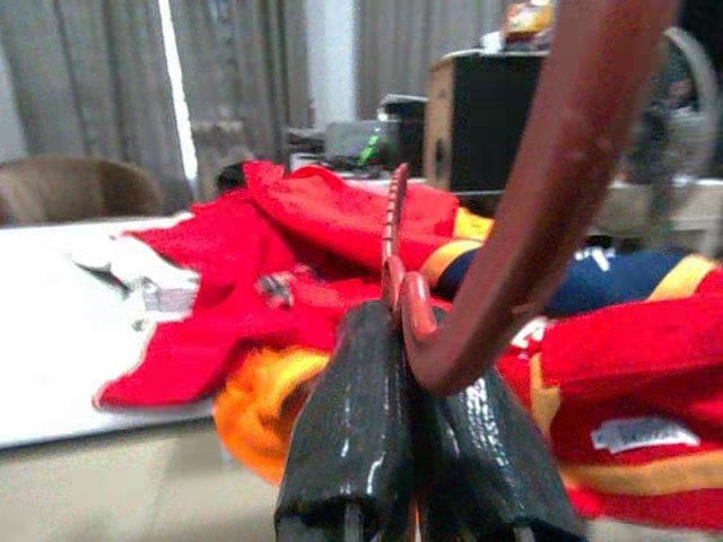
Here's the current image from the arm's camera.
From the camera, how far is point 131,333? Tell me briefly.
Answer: Approximately 0.466 m.
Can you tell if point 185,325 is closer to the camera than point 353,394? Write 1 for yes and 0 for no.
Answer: 0
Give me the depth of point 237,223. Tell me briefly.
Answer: Estimated at 0.603 m.
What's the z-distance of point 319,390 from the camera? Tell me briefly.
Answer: I'd say 0.067 m.
